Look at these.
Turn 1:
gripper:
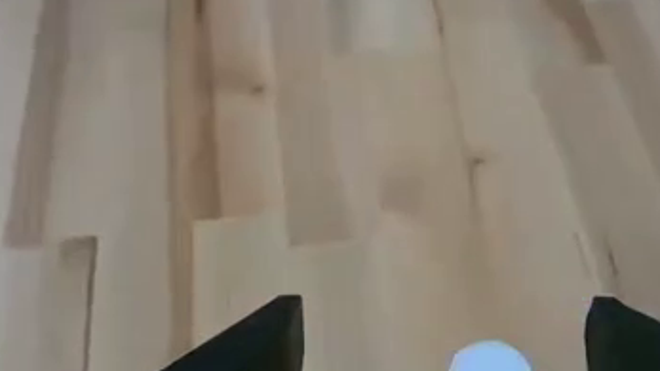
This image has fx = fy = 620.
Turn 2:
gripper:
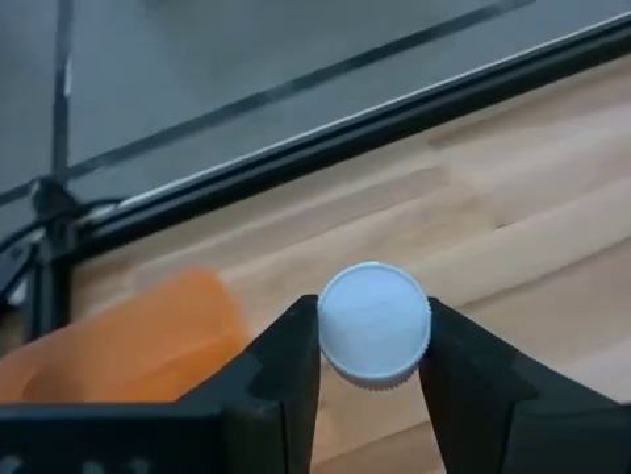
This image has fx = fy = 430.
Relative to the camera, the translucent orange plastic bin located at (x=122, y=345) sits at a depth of 21.7 cm.
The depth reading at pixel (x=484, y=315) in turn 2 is 23.9 cm.
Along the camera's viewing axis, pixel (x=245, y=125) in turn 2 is 154.6 cm out.
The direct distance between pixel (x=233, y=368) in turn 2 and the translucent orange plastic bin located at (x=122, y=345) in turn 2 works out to 17.3 cm.
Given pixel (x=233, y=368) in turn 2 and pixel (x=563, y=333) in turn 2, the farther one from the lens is pixel (x=563, y=333) in turn 2.
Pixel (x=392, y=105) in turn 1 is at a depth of 31.5 cm.
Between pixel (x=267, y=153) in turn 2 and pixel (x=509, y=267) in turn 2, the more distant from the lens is pixel (x=267, y=153) in turn 2.
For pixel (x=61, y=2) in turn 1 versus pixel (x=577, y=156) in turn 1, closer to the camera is pixel (x=577, y=156) in turn 1.
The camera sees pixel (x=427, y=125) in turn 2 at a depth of 31.2 cm.
